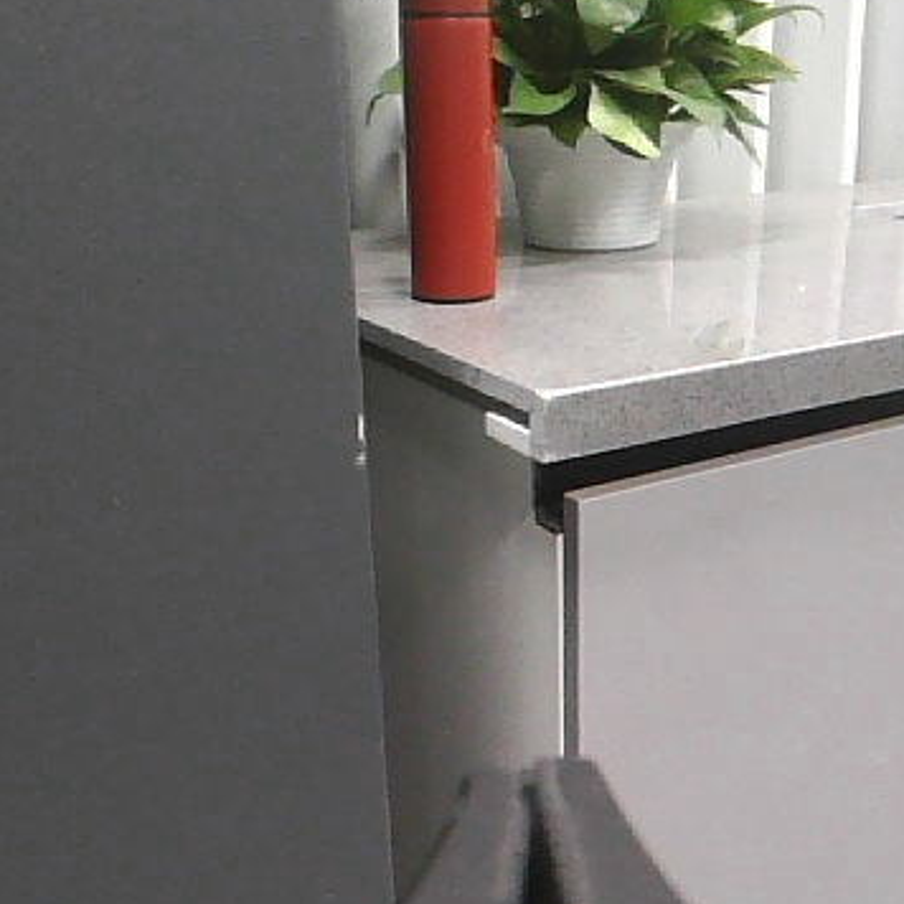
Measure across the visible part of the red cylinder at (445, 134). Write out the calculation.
True span ≈ 6.5 cm
Opposite edges: (407, 136), (494, 133)
Span in pixels = √((494 - 407)² + (136 - 133)²) = 87 px
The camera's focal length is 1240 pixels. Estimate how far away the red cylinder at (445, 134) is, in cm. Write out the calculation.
Depth = focal length × true span / span in pixels = 1240 × 6.5 / 87 = 92.6 cm
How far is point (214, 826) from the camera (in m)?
0.58
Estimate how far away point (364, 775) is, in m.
0.62
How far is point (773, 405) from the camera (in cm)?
81.1
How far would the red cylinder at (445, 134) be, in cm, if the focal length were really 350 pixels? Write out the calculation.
Depth = focal length × true span / span in pixels = 350 × 6.5 / 87 = 26.1 cm
